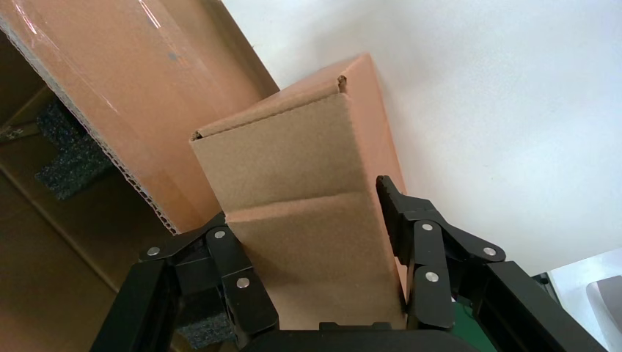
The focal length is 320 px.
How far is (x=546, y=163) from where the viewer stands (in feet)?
1.041

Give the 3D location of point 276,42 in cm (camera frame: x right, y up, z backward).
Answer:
(-3.2, 12.5, -28.9)

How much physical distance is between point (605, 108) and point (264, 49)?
315 millimetres

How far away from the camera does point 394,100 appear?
1.002 feet

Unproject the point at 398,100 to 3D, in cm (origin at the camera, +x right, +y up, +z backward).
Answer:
(8.3, 7.6, -30.5)

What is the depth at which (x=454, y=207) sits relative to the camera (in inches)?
13.92

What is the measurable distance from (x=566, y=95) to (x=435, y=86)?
11.7 cm

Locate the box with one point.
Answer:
(308, 219)

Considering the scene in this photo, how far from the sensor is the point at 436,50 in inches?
11.11

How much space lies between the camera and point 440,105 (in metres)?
0.304

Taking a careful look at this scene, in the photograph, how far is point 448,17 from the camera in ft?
0.884

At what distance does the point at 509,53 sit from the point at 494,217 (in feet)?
0.568

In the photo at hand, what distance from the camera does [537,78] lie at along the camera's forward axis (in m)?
0.284

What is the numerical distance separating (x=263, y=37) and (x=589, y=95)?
0.299 m

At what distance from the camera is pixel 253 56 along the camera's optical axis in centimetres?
30.3
